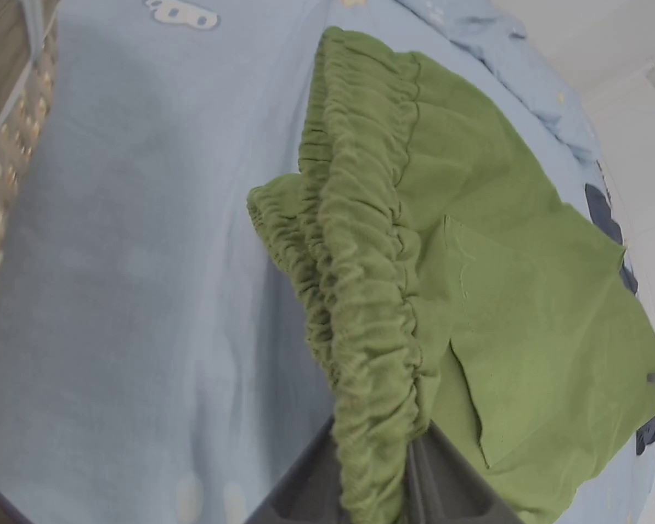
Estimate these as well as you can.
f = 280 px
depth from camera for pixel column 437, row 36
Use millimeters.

about 317 mm

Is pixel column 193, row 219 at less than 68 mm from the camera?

no

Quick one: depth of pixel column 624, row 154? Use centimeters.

about 64.5 cm

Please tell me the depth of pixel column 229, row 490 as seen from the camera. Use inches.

about 3.1 in

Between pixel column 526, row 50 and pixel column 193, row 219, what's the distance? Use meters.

about 0.684 m

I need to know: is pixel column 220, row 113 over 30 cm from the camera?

no

